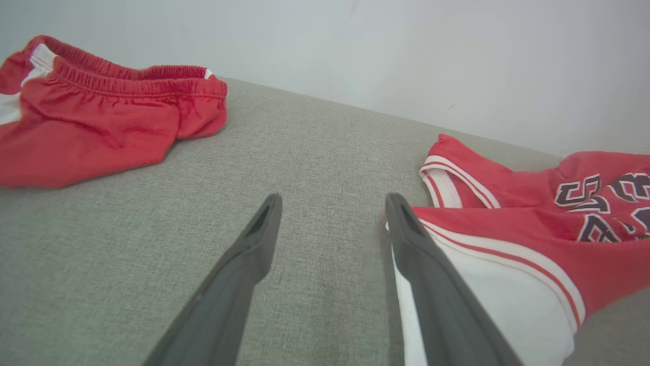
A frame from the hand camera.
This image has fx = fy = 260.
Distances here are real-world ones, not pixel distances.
Query: Distance between pixel 100,130 and pixel 340,36 please
Result: 0.458 metres
Query: Which object has the greater depth, pixel 194,147 or pixel 431,266?
Result: Pixel 194,147
Query: How long would a straight line from pixel 74,15 to pixel 431,266 be?
Result: 0.815 metres
Query: Assess if pixel 340,36 is at a larger distance from the camera than pixel 100,130. (yes/no)
Result: Yes
Query: Estimate the distance between the camera and pixel 133,253.
Result: 0.156 metres
Query: Quick one: depth of pixel 74,15?
Result: 0.523 metres
